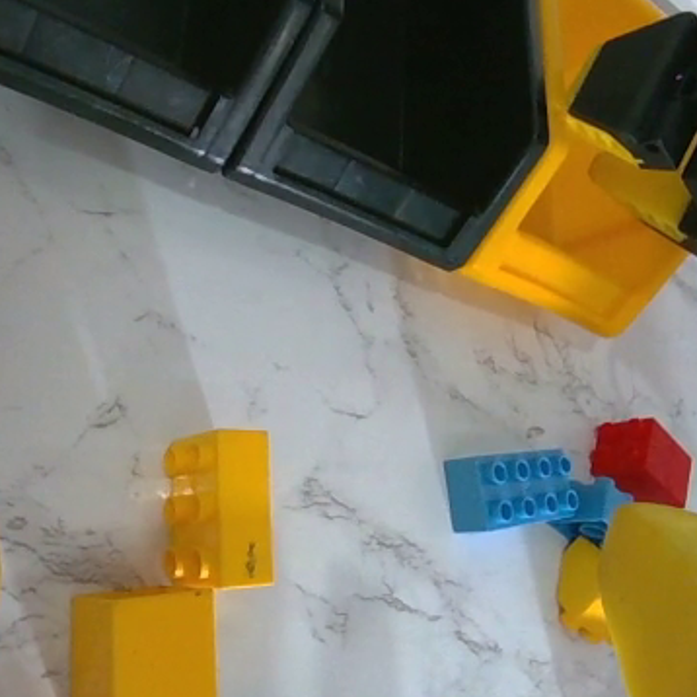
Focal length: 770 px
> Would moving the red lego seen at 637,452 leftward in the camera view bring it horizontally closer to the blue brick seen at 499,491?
yes
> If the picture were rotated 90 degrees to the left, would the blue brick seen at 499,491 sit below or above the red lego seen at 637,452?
below
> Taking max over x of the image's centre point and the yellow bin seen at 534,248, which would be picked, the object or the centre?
the object
